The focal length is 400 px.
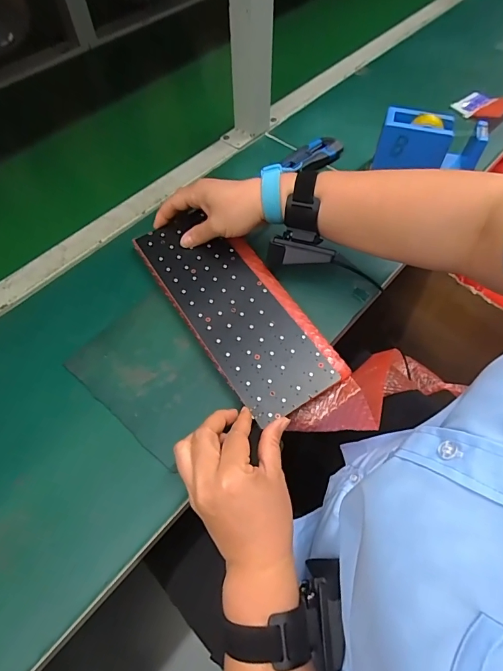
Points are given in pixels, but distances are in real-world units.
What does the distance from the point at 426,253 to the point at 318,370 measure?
0.160m

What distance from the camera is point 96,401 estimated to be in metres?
0.394

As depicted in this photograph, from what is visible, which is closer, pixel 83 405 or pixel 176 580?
pixel 83 405

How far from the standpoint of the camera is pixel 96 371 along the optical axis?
1.350ft

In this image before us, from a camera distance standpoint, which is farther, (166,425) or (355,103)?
(355,103)

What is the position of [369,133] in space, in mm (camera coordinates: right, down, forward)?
(190, -326, 639)

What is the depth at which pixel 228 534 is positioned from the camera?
0.308 m

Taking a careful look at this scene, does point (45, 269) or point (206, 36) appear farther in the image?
point (206, 36)

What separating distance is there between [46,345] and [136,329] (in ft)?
0.310

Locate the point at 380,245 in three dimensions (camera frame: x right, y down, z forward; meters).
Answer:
(0.134, -0.094, 0.414)

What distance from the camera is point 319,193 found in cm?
40.6

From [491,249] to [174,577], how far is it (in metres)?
0.502

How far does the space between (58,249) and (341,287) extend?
357 mm

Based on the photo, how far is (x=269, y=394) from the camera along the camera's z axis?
0.382 m

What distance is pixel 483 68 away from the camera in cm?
79.4

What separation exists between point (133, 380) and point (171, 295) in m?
0.105

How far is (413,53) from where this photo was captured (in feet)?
2.565

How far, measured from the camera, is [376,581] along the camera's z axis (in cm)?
20.4

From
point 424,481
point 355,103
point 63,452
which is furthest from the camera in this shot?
point 355,103

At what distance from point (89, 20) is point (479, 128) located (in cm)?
73.6

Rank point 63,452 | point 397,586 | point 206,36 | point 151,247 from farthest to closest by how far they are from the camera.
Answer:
point 206,36, point 151,247, point 63,452, point 397,586

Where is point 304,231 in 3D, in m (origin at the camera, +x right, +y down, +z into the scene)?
(0.059, -0.115, 0.439)

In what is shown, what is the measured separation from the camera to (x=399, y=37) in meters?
0.796
